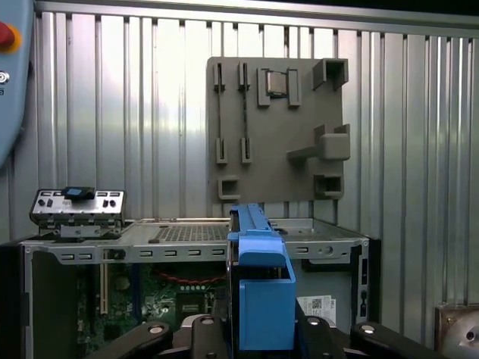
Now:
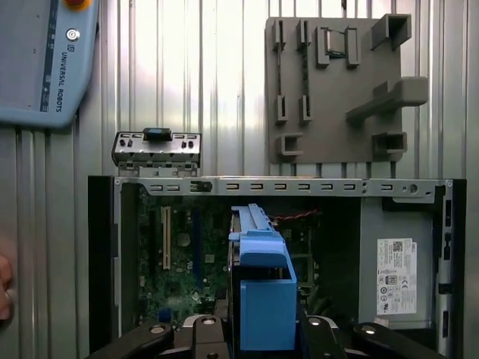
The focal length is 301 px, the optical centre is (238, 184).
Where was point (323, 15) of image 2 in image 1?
[265, 53]
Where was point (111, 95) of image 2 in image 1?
[48, 136]
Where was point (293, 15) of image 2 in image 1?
[236, 52]
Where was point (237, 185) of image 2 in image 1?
[151, 252]
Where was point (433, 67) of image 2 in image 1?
[375, 104]
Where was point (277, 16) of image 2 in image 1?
[219, 55]
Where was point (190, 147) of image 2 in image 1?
[112, 206]
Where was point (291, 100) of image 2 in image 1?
[231, 141]
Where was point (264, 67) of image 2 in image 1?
[205, 106]
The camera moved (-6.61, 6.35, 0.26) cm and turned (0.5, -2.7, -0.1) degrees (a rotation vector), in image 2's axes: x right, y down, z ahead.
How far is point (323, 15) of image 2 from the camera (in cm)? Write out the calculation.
Match in image 1: (265, 53)
Lens distortion: small
With the camera's turn undone = (265, 53) rotated by (-0.5, 2.7, 0.1) degrees = (279, 55)
Parallax in x = 279 - 323 = -44 px
Pixels from centre = 279 - 238 = 41 px
Depth = (focal length * move right - pixels from centre * move ahead) / parallax = (301 * (-6.61) - 41 * 0.26) / (-44) = (-1989.61 - 10.66) / (-44) = -2000.27 / (-44) = 45.5 cm
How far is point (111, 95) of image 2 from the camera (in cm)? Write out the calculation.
Match in image 1: (48, 136)
Lens distortion: small
With the camera's turn undone = (48, 136) rotated by (-0.5, 2.7, 0.1) degrees = (68, 140)
Parallax in y = 140 - 95 = 45 px
Pixels from centre = 140 - 184 = -44 px
Depth = (focal length * move down - pixels from centre * move ahead) / parallax = (301 * 6.35 - (-44) * 0.26) / 45 = (1911.35 - (-11.44)) / 45 = 1922.79 / 45 = 42.7 cm
